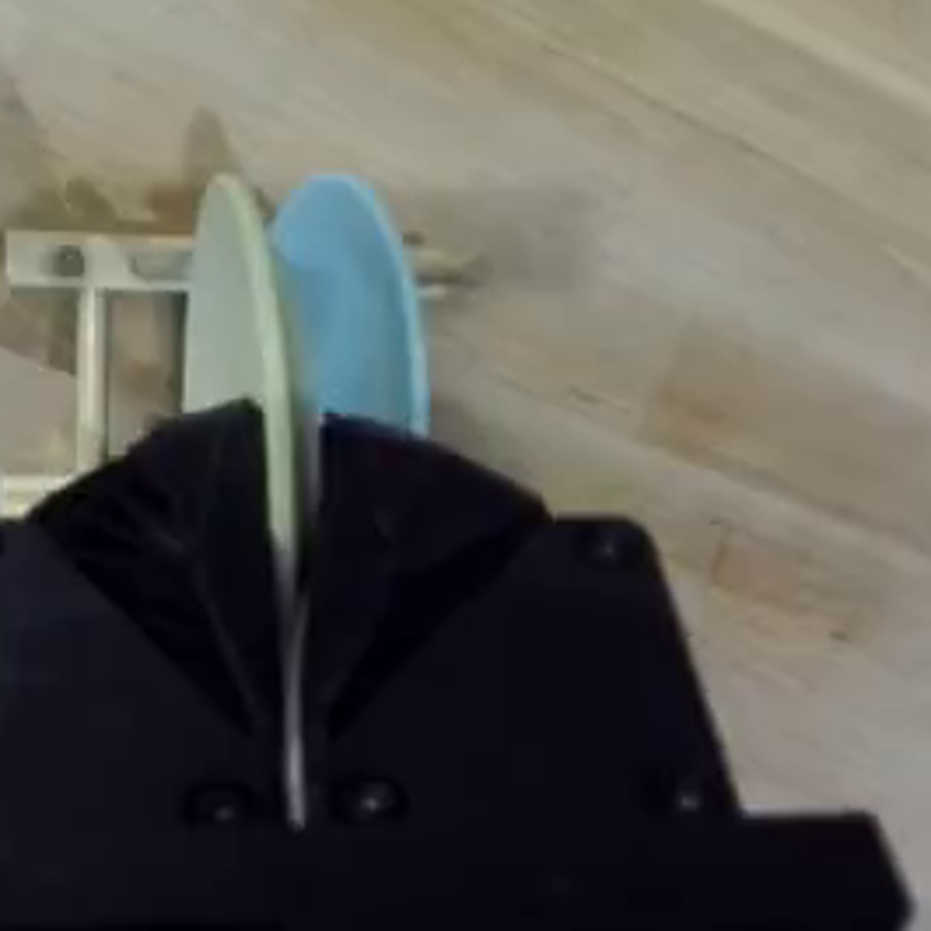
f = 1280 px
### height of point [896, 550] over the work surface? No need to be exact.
0 centimeters

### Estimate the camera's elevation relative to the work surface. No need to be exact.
37 centimeters

